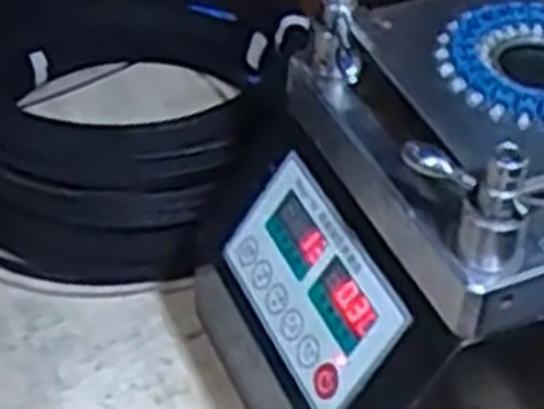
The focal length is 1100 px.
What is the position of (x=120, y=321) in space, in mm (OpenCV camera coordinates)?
(-110, 85, 825)

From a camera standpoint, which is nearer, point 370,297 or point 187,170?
point 370,297

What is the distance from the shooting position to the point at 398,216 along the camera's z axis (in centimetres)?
58.3

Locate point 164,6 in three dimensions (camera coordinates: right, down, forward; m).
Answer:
(-0.099, -0.181, 1.007)

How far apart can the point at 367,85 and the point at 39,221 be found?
0.968 feet

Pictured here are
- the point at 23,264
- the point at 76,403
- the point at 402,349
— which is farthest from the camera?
the point at 23,264

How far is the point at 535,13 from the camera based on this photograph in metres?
0.646

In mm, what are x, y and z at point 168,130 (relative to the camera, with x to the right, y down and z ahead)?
(-73, -53, 784)

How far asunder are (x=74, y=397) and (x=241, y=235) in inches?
6.91

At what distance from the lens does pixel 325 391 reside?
2.064 ft

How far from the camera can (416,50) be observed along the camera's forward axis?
64.0 centimetres

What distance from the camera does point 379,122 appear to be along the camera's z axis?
642 millimetres

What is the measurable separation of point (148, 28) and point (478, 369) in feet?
1.530

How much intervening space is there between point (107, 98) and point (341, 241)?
1.591 ft

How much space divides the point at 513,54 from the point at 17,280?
42.2cm

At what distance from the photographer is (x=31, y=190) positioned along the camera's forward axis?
806mm

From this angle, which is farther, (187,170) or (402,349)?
(187,170)

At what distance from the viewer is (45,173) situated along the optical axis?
2.602 feet

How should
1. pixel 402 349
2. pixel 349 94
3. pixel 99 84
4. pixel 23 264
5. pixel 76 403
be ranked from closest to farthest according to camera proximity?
pixel 402 349
pixel 349 94
pixel 76 403
pixel 23 264
pixel 99 84

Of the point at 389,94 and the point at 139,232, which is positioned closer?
the point at 389,94

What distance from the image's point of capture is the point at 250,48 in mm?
971

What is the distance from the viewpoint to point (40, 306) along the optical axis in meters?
0.835

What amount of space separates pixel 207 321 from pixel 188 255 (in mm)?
59
